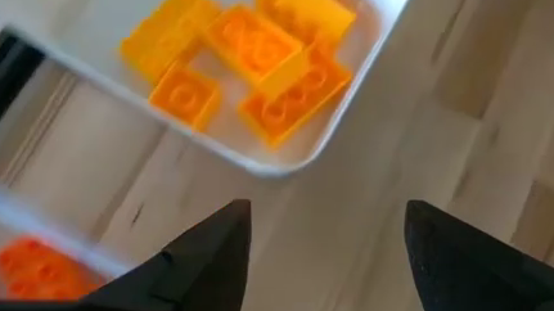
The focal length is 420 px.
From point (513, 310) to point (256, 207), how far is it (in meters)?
0.20

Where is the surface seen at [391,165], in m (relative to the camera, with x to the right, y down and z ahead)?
(0.072, 0.006, 0.257)

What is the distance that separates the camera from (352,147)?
260 mm

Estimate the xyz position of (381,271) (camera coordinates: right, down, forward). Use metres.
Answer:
(0.061, 0.068, 0.242)

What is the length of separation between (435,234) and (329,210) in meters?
0.17

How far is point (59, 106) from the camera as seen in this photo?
10.55 inches

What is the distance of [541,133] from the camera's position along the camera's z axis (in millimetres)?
261

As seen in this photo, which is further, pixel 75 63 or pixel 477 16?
pixel 477 16

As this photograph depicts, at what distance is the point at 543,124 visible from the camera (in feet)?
0.86

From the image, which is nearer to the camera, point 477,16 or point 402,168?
point 402,168

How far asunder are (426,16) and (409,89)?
56 mm

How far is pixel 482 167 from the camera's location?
25.6 centimetres

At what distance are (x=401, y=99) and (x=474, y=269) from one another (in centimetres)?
20.6

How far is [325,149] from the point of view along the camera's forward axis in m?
0.26

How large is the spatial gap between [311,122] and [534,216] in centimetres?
14.9

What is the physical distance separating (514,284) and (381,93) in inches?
8.46

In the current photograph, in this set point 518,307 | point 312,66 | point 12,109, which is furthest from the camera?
point 12,109

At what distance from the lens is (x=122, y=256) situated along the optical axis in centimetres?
24.7

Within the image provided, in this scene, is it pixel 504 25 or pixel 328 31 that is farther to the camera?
pixel 504 25

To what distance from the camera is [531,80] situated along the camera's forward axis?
0.27 metres

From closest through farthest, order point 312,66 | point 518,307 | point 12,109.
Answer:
1. point 518,307
2. point 312,66
3. point 12,109

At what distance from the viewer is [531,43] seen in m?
0.27

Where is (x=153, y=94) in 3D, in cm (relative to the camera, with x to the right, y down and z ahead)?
(-7.0, -3.5, 23.9)
